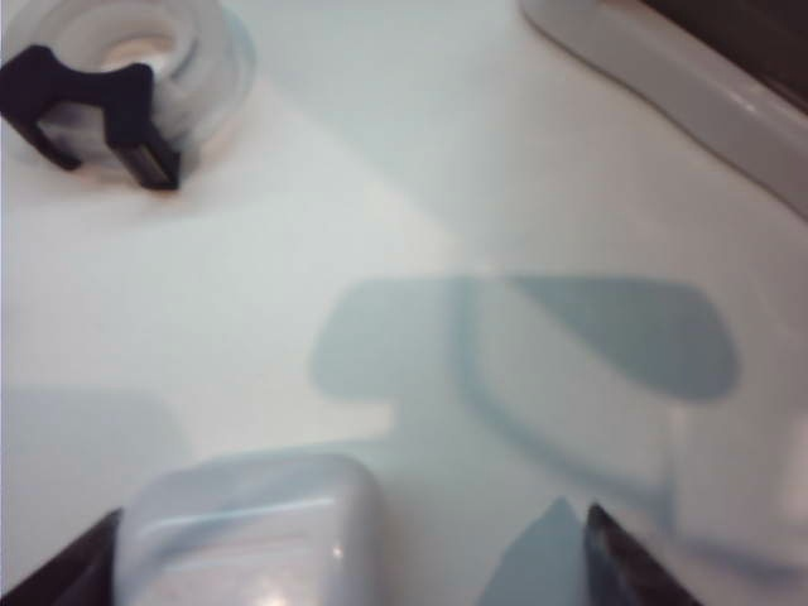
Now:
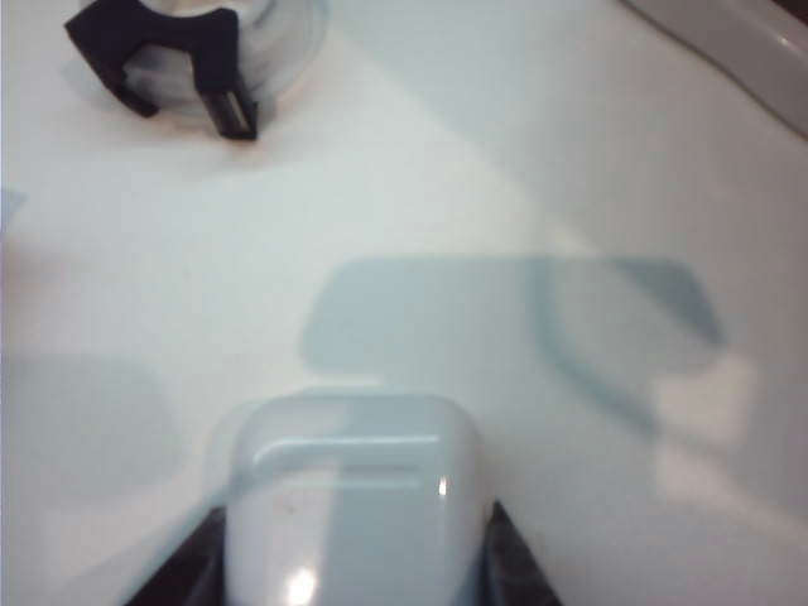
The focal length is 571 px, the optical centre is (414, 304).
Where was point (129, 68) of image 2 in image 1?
[44, 125]
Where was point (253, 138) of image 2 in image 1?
[174, 188]
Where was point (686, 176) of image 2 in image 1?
[610, 211]
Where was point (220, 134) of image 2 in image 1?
[140, 185]
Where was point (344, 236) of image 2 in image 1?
[264, 284]
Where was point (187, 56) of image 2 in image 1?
[101, 111]
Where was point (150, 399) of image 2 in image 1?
[65, 458]
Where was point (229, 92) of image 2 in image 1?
[141, 145]
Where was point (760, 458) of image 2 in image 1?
[691, 502]
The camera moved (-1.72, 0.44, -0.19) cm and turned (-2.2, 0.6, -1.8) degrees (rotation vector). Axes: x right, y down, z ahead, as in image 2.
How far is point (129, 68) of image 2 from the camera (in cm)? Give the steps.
Match in image 1: (44, 125)
Lens distortion: small
Corrected for the turn = (44, 125) rotated by (2.2, -0.6, 1.8) degrees = (37, 87)
Shift in x = 37 − 129 = -92 px
Pixels from centre = 37 − 414 = -377 px
Depth = (focal length × move right − pixels from centre × move ahead) ÷ shift = (571 × (-1.72) − (-377) × (-0.19)) ÷ (-92) = (-982.12 − 71.63) ÷ (-92) = -1053.75 ÷ (-92) = 11.5 cm
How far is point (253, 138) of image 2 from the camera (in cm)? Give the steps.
Match in image 1: (174, 188)
Lens distortion: small
Corrected for the turn = (174, 188) rotated by (2.2, -0.6, 1.8) degrees = (169, 157)
Shift in x = 169 − 253 = -84 px
Pixels from centre = 169 − 414 = -245 px
Depth = (focal length × move right − pixels from centre × move ahead) ÷ shift = (571 × (-1.72) − (-245) × (-0.19)) ÷ (-84) = (-982.12 − 46.55) ÷ (-84) = -1028.67 ÷ (-84) = 12.2 cm
